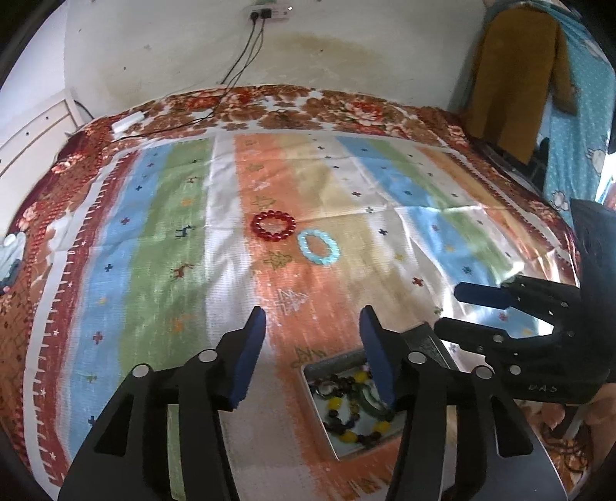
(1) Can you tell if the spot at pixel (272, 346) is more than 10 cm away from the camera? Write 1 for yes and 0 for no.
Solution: 1
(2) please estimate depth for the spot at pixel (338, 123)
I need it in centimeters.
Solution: Around 79.9 cm.
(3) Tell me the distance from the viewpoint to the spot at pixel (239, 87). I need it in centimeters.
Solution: Around 78.8 cm.
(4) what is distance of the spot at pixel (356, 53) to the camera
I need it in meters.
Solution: Around 0.779 m.
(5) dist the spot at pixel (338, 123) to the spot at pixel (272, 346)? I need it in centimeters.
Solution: Around 83.0 cm.
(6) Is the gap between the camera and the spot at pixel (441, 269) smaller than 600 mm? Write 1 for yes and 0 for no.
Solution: 1
